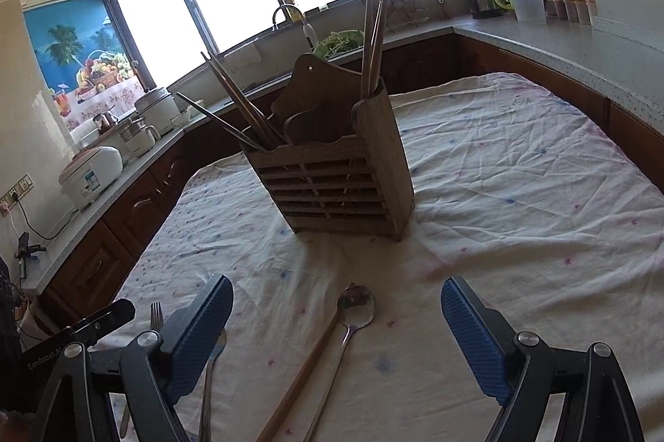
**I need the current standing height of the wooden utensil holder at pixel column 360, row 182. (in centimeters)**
It's 12.5 cm tall.

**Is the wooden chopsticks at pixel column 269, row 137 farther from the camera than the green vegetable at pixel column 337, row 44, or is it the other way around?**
That's the green vegetable.

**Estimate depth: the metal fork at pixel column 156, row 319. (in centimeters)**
The depth is 30.9 cm.

